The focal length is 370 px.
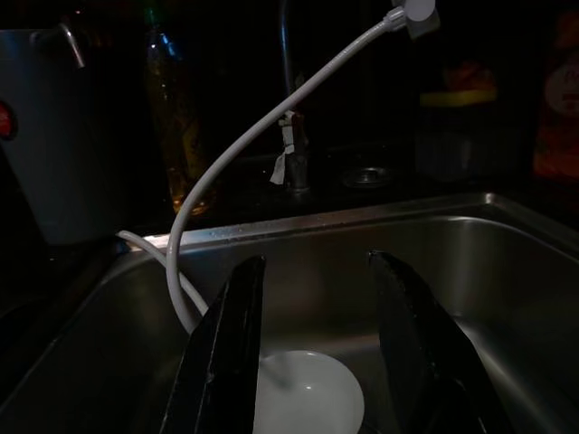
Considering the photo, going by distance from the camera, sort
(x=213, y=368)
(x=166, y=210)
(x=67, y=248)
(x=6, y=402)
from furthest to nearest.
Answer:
(x=166, y=210) → (x=67, y=248) → (x=6, y=402) → (x=213, y=368)

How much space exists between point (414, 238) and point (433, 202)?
0.057 meters

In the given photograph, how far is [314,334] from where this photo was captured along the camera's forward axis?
49.3 centimetres

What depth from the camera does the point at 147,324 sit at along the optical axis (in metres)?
0.432

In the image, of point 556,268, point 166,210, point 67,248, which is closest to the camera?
point 556,268

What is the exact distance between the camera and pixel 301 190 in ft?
1.661

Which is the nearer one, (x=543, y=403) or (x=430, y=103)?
(x=543, y=403)

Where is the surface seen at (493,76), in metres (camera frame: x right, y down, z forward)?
(0.256, -0.167, 0.456)

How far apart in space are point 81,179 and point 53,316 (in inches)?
6.51

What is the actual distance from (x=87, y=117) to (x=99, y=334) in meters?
0.235

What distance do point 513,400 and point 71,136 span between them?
56.5cm

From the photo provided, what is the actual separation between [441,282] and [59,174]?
19.01 inches

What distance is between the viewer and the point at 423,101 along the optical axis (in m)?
0.502

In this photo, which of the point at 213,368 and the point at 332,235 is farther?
the point at 332,235

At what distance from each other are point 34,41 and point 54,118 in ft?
0.244

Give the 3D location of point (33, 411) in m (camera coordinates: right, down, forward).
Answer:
(-0.192, 0.152, 0.271)

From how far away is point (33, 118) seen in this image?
38.0cm

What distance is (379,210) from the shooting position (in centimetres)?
47.2

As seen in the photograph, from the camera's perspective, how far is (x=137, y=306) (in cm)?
42.4

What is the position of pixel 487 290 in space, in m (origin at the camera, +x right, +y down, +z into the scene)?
(0.244, 0.101, 0.447)

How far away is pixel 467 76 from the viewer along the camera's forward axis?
45.4 cm

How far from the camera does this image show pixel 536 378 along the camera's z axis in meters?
0.392

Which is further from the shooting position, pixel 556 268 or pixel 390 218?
pixel 390 218
